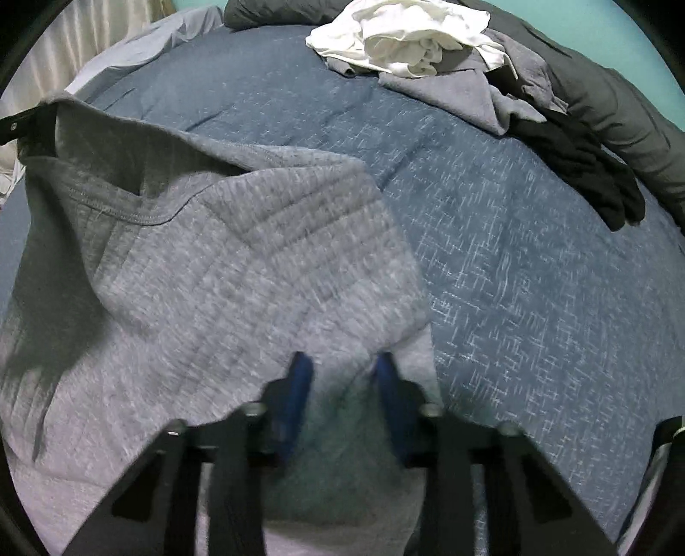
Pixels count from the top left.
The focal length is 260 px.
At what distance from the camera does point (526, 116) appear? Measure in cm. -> Point (526, 116) sits about 23.6 centimeters away.
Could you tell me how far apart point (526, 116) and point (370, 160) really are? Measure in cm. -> Looks like 26.6 centimeters.
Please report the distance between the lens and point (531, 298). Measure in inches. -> Somewhere near 6.6 inches.
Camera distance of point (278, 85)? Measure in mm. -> It's roughly 281 millimeters from the lens.
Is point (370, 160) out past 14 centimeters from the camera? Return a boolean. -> True
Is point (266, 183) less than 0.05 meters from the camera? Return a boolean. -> False
